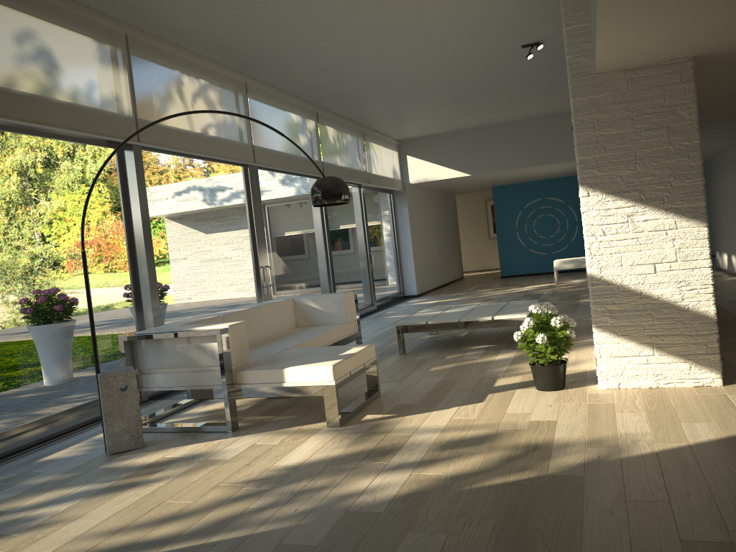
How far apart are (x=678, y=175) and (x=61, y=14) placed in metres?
4.26

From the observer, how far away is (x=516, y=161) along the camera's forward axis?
38.0 feet

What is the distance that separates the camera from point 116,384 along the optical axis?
374cm

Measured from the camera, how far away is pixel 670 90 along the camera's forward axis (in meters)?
3.77

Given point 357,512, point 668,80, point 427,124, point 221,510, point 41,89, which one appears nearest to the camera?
point 357,512

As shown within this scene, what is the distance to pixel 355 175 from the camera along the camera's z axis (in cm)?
988

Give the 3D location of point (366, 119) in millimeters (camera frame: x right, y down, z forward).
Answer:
(-28, -2313, 9954)

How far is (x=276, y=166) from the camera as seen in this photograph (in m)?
7.40

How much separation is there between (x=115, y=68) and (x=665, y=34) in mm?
3913

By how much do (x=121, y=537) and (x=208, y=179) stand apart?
4.16m

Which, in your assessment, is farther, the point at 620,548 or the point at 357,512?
the point at 357,512

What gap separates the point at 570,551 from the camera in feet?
6.71

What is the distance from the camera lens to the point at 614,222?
154 inches

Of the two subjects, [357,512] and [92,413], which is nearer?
[357,512]

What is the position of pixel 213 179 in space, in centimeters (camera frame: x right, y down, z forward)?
(-152, -87, 626)

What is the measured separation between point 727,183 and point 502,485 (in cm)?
910

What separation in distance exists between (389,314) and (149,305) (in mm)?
5137

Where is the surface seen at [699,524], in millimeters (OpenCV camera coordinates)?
(1110, 858, 2133)

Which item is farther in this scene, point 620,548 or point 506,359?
point 506,359

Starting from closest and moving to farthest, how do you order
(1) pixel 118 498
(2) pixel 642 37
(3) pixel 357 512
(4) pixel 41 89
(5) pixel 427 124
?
(3) pixel 357 512 < (1) pixel 118 498 < (2) pixel 642 37 < (4) pixel 41 89 < (5) pixel 427 124

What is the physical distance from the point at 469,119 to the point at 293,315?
20.4ft

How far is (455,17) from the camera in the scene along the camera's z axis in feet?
19.1

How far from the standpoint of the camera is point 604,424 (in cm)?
330
